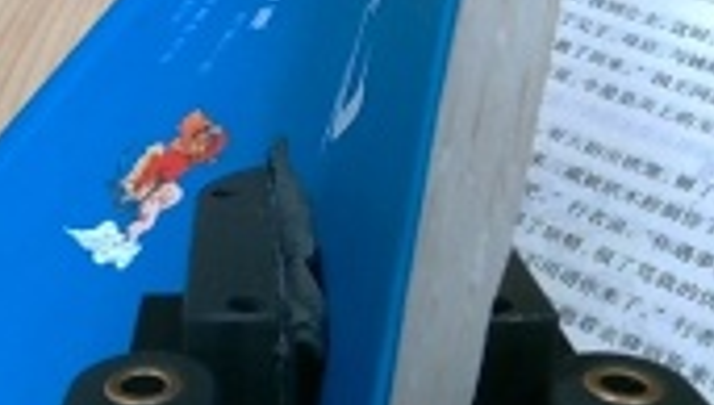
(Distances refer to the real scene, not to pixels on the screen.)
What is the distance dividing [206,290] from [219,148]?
0.339ft

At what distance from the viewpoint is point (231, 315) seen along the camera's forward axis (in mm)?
81

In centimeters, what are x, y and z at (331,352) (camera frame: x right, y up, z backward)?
(-0.3, -1.5, -8.9)

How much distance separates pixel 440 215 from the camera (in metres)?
0.08

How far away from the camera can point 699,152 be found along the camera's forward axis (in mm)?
196

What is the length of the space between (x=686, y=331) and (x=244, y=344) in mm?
120

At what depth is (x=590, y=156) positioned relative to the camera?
7.84 inches

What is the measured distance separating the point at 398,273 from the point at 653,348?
11.1 centimetres

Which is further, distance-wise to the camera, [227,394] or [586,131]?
[586,131]

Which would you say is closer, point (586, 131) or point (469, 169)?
point (469, 169)

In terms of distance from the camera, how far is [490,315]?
8.5 cm

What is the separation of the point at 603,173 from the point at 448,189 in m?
0.12

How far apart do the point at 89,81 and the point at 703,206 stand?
13.9 cm

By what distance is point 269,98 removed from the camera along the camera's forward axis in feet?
0.61

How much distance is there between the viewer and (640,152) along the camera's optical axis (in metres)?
0.20

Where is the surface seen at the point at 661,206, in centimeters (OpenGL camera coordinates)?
(6.1, -0.1, -19.0)

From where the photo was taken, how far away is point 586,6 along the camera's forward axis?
0.722ft

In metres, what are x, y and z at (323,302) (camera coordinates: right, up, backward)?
(-0.004, -0.011, -0.095)

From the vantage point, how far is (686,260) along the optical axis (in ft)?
0.60

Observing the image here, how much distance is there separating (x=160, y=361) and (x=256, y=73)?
4.78 inches
